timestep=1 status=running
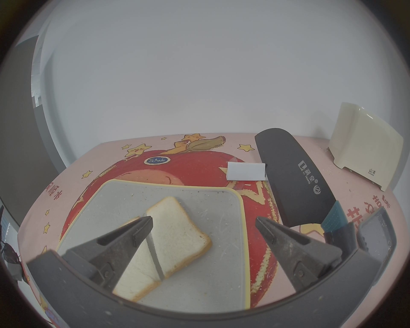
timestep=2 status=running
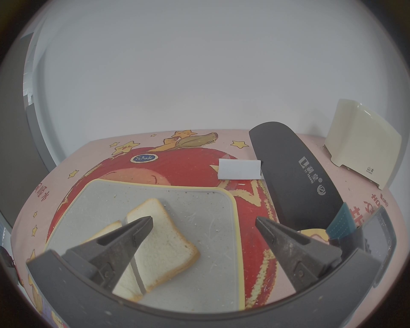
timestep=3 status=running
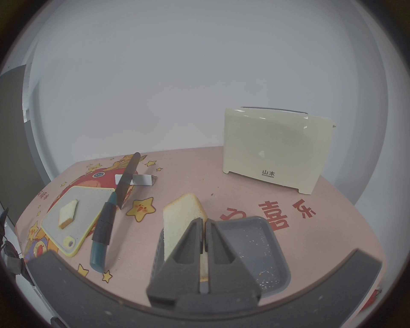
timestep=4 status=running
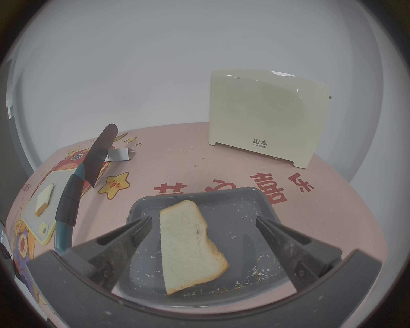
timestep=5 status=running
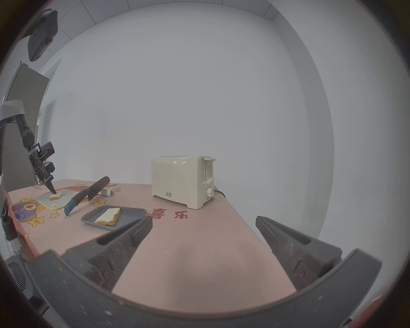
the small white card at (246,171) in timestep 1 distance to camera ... 16 cm
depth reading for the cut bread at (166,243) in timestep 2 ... 9 cm
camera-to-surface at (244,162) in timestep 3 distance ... 24 cm
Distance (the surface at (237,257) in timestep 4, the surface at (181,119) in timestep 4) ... 44 cm
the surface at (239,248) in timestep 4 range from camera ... 13 cm
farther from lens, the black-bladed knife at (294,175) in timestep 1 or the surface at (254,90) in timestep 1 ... the surface at (254,90) in timestep 1
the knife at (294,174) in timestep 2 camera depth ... 9 cm
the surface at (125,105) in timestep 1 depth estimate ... 34 cm
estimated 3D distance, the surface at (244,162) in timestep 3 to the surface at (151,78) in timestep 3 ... 41 cm
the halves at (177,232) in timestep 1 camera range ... 11 cm
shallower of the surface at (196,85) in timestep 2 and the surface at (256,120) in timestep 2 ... the surface at (196,85) in timestep 2
